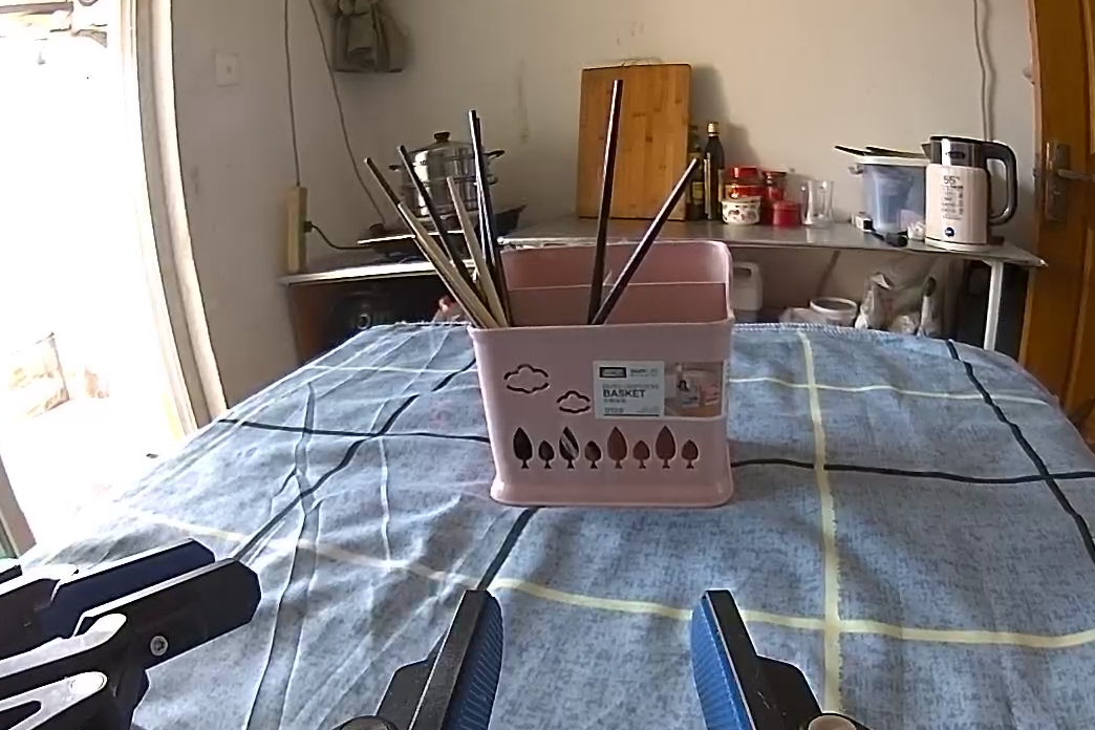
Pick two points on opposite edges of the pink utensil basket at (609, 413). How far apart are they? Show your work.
Actual size ≈ 13.9 cm
Edge pixels: (478, 373), (726, 373)
Apparent size = 726 - 478 = 248 px
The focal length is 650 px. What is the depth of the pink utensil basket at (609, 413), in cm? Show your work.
Depth = focal length * actual size / apparent size = 650 * 13.9 / 248 = 36.4 cm
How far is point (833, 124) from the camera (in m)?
1.47
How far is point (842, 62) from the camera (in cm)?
138.9
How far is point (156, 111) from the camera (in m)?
1.13
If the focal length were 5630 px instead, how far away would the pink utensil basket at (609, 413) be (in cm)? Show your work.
Depth = focal length * actual size / apparent size = 5630 * 13.9 / 248 = 315.6 cm
